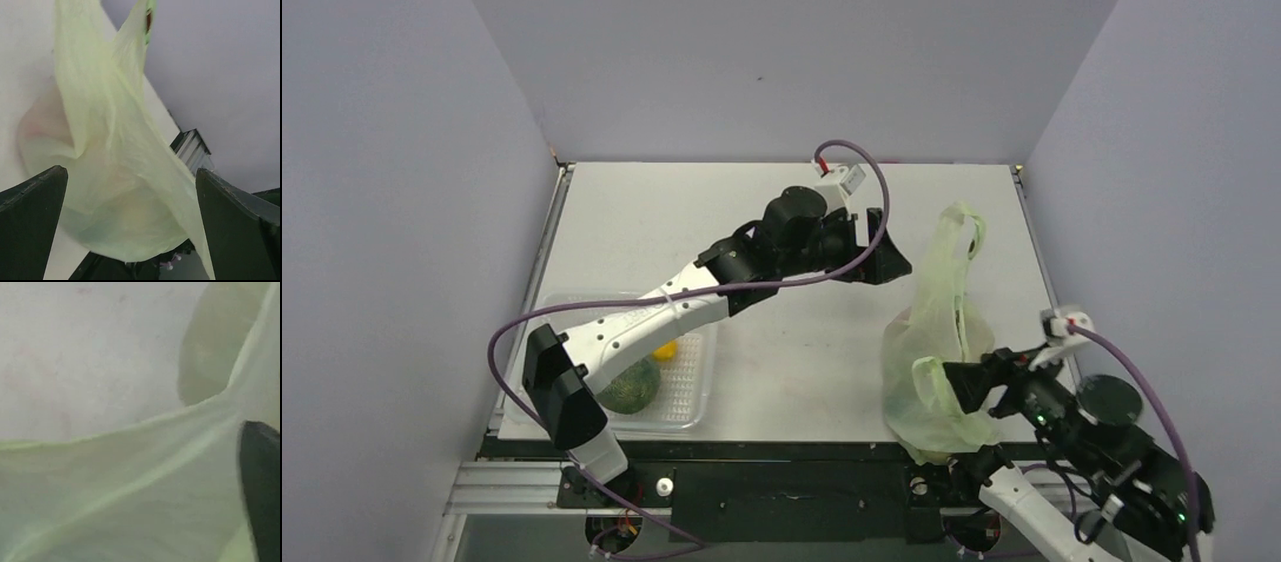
[request] which is nearer, the spot at pixel (x=25, y=300) or the spot at pixel (x=261, y=469)
Options: the spot at pixel (x=261, y=469) | the spot at pixel (x=25, y=300)
[reply] the spot at pixel (x=261, y=469)
[request] Estimate the camera's range to the spot at pixel (x=128, y=325).
Options: 25 cm | 49 cm
[reply] 49 cm
[request] Checking: how far is the spot at pixel (x=107, y=326) from the spot at pixel (x=75, y=322)?
Options: 3 cm | 5 cm
[reply] 3 cm
[request] Measure how far the spot at pixel (x=261, y=469) and the spot at pixel (x=33, y=355) are from each other.
Options: 41 cm | 64 cm
[reply] 41 cm
[request] 100 cm — is the spot at pixel (x=107, y=326) closer than that to the camera?
Options: Yes | No
[reply] Yes
[request] Estimate depth: the spot at pixel (x=75, y=322).
Options: 191 cm | 26 cm | 51 cm | 99 cm
[reply] 51 cm
[request] Has the spot at pixel (x=133, y=409) got more than 21 cm of space between it and the camera?
Options: Yes | No
[reply] Yes
